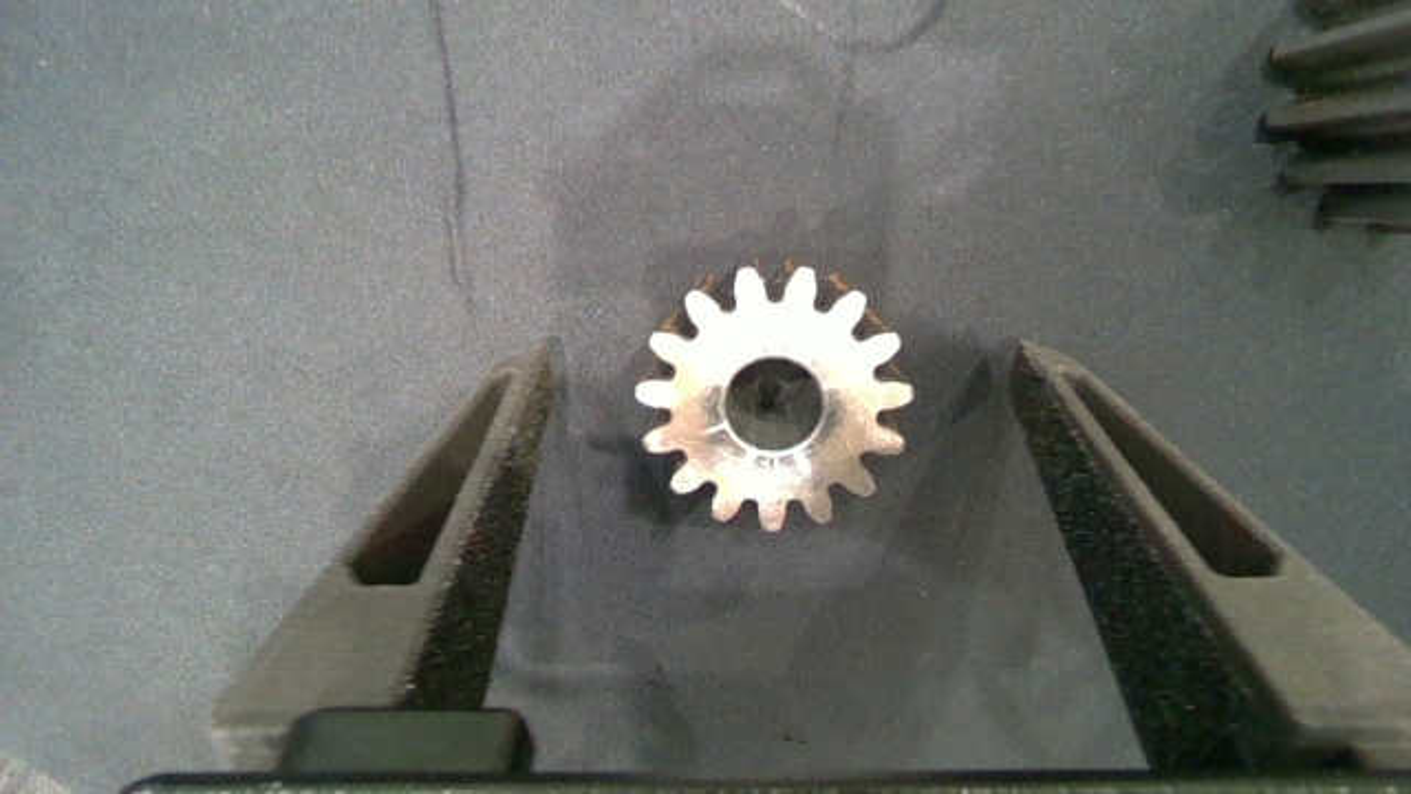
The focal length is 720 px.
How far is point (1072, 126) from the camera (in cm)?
11.7
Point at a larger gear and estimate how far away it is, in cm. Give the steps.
Pixel: (790, 338)
Opposite edges: (753, 268), (791, 498)
Size in pixels = √((791 − 753)² + (498 − 268)²) = 233 px
Actual size ≈ 3.5 cm
Depth = focal length × actual size / size in pixels = 720 × 3.5 / 233 = 10.8 cm
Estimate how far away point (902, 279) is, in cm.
12.5
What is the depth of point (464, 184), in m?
0.12
